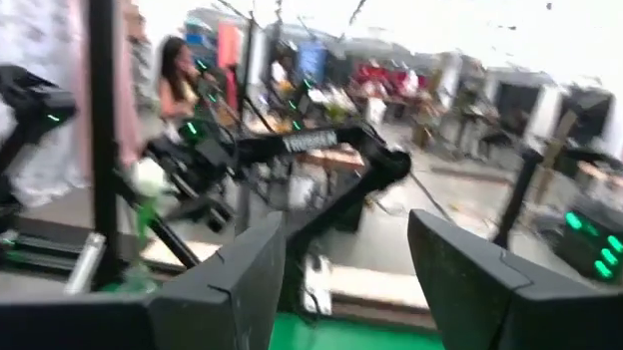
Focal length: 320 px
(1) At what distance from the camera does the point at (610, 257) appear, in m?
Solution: 2.640 m.
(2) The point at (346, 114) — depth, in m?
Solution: 2.169 m.
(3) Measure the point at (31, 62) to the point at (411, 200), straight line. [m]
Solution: 3.679 m.
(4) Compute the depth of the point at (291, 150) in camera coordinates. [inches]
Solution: 22.2 in.
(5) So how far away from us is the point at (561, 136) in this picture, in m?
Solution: 3.354 m.
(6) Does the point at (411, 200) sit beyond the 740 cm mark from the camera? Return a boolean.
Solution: False
